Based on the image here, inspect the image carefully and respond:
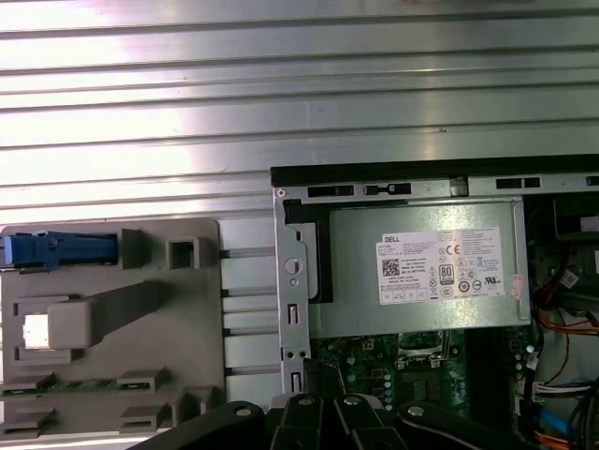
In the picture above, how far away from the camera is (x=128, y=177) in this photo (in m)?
0.379

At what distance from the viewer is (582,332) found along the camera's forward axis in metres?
0.332

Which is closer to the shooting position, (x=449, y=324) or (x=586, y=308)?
(x=449, y=324)

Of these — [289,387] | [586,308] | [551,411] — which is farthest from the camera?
[551,411]

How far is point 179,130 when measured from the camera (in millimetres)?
382

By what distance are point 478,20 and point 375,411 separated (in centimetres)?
43.2

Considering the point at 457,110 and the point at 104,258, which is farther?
the point at 457,110

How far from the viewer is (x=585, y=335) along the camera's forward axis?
359mm

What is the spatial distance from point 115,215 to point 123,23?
20.0 cm

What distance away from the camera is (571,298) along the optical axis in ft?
1.091

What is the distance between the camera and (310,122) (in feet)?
1.262

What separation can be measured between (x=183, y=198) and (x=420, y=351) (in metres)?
0.280

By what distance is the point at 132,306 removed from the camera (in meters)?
0.311

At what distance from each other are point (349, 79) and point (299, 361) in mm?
298

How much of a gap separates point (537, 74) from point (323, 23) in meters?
0.235

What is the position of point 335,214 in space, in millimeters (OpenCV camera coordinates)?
(21, -9, 222)

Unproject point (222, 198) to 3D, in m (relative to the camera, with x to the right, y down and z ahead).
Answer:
(-0.079, -0.032, 0.380)

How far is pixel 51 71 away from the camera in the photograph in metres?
0.381

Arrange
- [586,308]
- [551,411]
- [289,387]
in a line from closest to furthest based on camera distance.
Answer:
[289,387] → [586,308] → [551,411]

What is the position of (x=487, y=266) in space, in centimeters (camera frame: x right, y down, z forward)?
(11.4, 2.3, 22.4)

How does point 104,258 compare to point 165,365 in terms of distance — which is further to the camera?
point 165,365

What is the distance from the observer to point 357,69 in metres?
0.387

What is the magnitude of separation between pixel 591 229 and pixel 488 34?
264 millimetres
